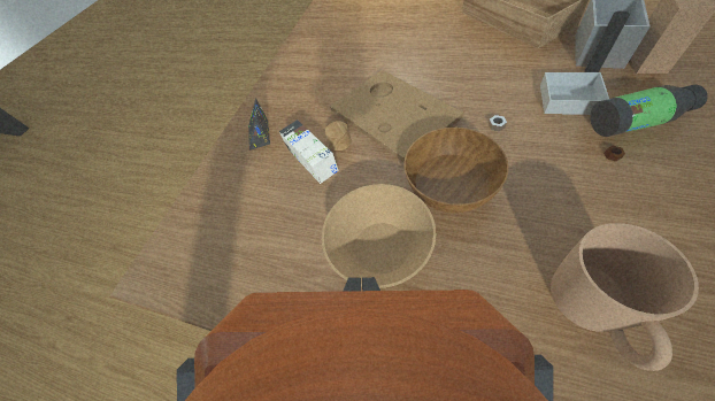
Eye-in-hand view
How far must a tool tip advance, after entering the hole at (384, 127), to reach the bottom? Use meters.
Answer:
0.004
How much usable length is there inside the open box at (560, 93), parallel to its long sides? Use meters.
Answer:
0.064
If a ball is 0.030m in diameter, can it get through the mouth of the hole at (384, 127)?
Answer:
no
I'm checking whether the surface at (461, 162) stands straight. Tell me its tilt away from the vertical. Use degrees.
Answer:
89
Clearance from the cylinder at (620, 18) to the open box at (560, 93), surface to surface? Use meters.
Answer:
0.022
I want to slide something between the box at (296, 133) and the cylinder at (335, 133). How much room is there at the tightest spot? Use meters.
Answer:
0.017
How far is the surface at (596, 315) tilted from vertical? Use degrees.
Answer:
3
